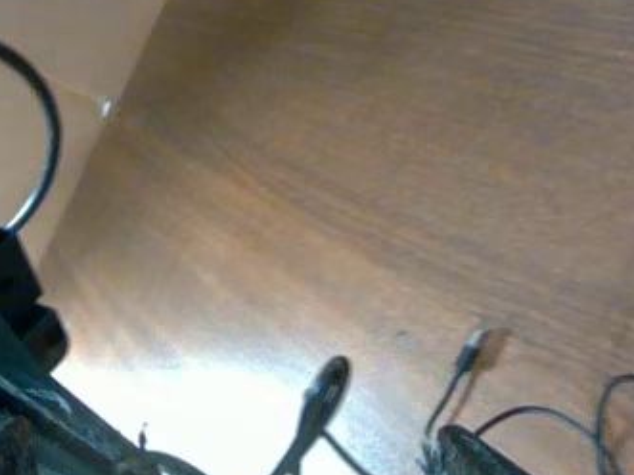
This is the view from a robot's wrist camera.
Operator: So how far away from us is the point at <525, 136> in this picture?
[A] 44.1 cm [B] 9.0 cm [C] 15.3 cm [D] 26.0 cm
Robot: [A] 44.1 cm
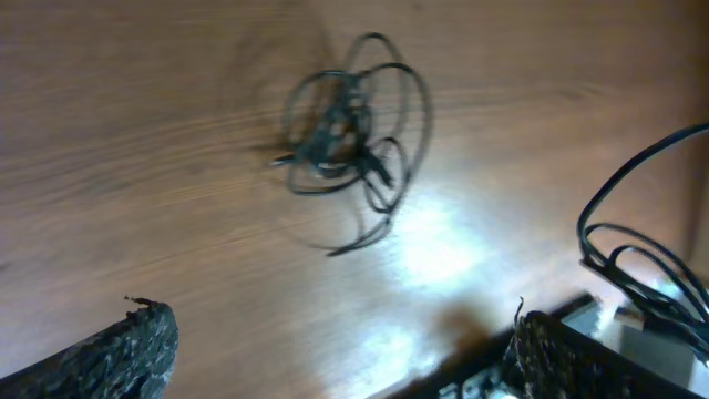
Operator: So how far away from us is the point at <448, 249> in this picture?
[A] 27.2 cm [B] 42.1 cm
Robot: [B] 42.1 cm
